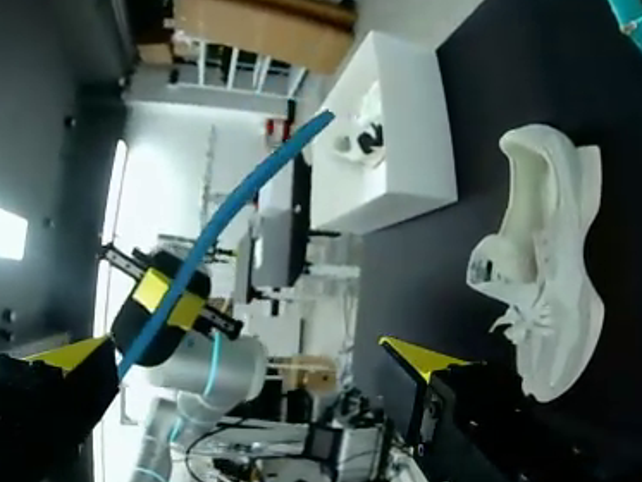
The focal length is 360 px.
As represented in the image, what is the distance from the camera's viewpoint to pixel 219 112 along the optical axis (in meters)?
5.04

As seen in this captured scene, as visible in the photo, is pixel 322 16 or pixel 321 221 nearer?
pixel 321 221

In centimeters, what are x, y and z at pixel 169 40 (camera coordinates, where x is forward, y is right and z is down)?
(403.8, -193.4, -269.6)

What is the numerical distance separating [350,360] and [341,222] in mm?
2047

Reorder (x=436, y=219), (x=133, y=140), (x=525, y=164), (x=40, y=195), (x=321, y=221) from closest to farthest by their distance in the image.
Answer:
(x=525, y=164), (x=436, y=219), (x=321, y=221), (x=40, y=195), (x=133, y=140)

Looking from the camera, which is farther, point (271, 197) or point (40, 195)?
point (40, 195)

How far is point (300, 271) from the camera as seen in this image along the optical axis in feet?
5.75

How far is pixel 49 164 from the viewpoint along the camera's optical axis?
12.095ft

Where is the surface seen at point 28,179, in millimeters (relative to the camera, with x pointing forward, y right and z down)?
(3200, -3366, -677)

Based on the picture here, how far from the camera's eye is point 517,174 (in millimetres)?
357

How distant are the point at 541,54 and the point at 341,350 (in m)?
2.82

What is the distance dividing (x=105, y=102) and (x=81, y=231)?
6.583ft

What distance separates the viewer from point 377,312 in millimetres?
821

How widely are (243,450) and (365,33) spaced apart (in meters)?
3.42

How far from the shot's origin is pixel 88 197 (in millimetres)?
4354

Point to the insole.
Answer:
[212, 240]

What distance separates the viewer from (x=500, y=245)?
329mm

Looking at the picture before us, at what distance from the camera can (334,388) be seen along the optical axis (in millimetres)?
2749
